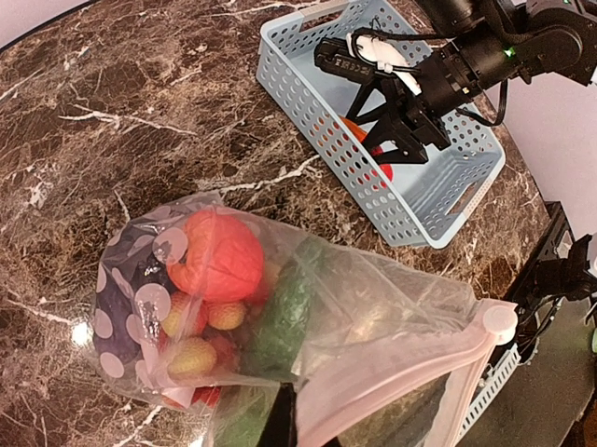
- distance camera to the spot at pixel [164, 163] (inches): 12
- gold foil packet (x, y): not in the image
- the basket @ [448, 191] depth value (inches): 15
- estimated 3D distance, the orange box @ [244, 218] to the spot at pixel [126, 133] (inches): not in the image
